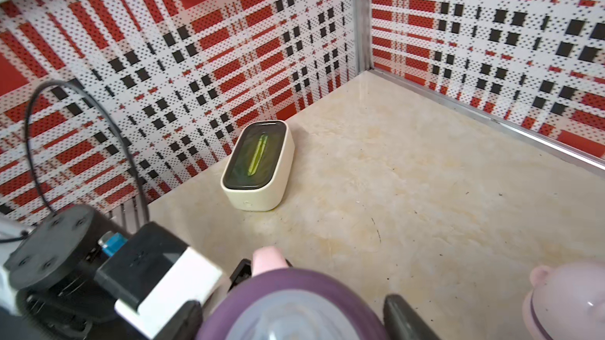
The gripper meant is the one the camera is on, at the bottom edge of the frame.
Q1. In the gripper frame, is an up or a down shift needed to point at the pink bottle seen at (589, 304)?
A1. Down.

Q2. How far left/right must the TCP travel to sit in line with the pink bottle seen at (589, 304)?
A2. 21.4 cm to the right.

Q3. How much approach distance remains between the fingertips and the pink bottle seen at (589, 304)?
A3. 6.6 cm.

